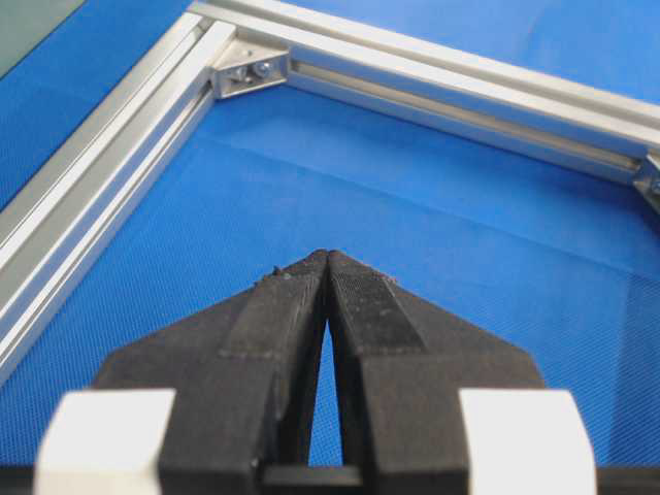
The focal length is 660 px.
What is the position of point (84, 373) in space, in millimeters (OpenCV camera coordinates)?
(-85, 47, 237)

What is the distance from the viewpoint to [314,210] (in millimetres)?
290

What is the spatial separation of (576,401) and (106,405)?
20.8 cm

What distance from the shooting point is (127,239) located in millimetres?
276

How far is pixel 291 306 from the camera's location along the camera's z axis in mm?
105

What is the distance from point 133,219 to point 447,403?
23.4 cm

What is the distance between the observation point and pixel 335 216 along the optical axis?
11.38 inches

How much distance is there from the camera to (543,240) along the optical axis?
0.284 metres

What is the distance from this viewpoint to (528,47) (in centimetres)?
37.9

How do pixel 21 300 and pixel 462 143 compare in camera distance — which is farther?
pixel 462 143

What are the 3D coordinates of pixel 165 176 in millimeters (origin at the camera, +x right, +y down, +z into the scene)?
(-70, -30, 301)

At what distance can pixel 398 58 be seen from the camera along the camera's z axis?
1.027ft

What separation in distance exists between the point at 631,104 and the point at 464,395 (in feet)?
0.851

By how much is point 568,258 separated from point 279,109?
0.156 metres

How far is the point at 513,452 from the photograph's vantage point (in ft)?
0.215

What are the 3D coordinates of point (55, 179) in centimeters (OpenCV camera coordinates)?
(-10.9, -2.6, 27.0)

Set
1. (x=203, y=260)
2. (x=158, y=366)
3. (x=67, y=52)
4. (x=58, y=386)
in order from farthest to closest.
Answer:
(x=67, y=52), (x=203, y=260), (x=58, y=386), (x=158, y=366)

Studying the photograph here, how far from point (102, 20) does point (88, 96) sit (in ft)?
0.230

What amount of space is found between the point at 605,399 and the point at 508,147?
0.128 m

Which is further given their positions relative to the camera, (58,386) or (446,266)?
(446,266)

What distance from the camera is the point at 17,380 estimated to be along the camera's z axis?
23.4 cm

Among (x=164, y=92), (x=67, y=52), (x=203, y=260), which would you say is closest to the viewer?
(x=203, y=260)

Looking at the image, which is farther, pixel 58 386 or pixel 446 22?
pixel 446 22
